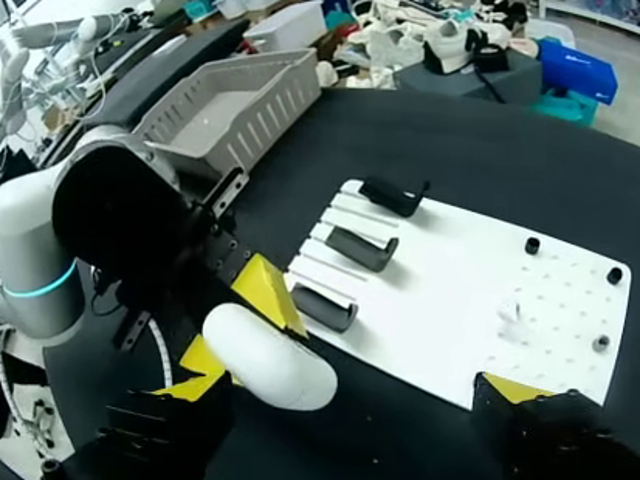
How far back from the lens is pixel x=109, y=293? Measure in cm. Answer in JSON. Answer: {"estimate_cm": 43.9}
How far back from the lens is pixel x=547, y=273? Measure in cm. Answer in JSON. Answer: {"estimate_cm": 21.5}
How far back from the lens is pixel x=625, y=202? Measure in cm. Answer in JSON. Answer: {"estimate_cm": 21.7}
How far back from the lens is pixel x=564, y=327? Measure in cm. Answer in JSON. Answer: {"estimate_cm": 18.8}
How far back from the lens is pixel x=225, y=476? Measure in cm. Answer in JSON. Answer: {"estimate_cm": 23.1}
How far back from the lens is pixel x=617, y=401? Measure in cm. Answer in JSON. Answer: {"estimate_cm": 14.3}
